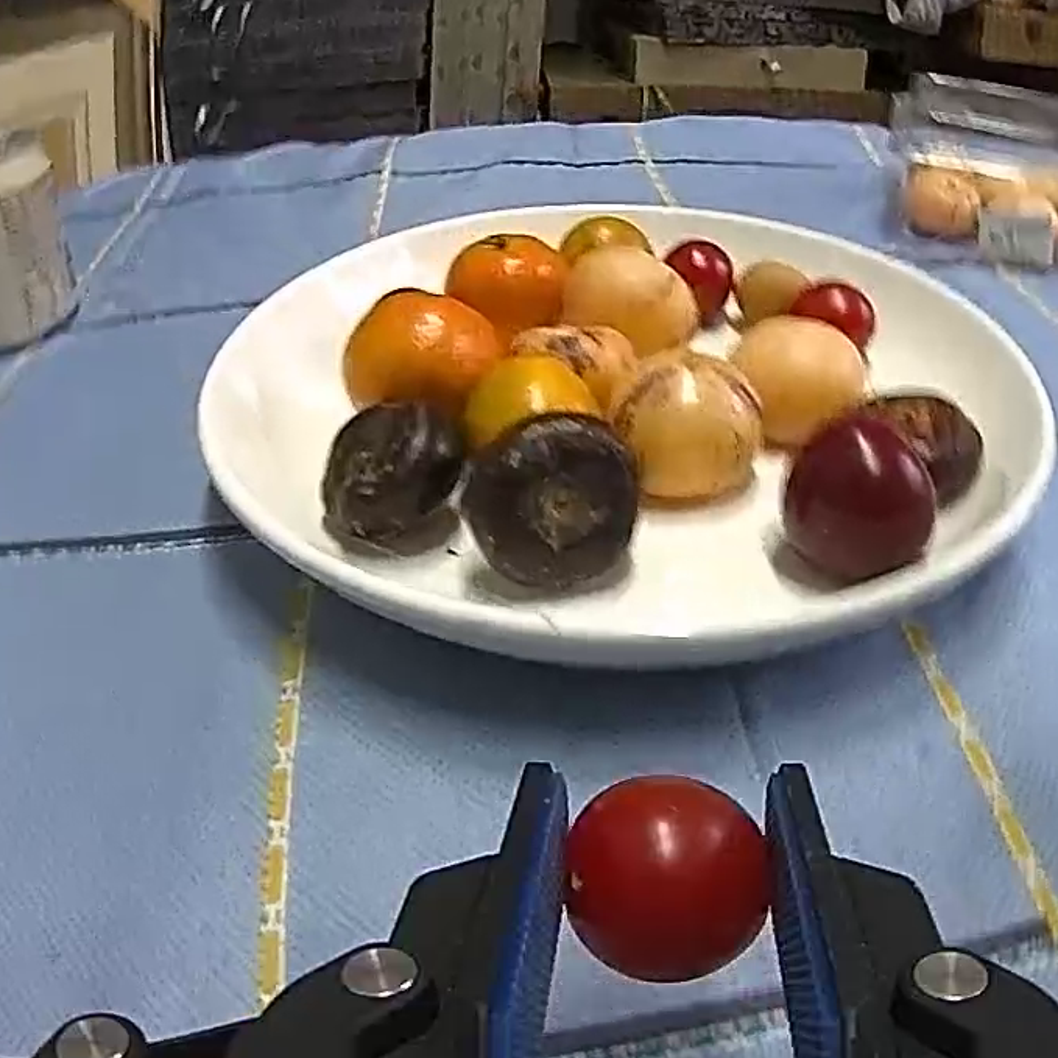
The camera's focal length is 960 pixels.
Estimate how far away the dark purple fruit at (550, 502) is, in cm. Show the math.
True size: about 4.2 cm
Edge pixels: (461, 502), (638, 502)
Apparent size = 638 - 461 = 177 px
Depth = focal length * true size / apparent size = 960 * 4.2 / 177 = 22.8 cm
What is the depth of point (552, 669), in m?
0.23
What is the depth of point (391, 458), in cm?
23.1
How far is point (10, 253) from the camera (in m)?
0.33
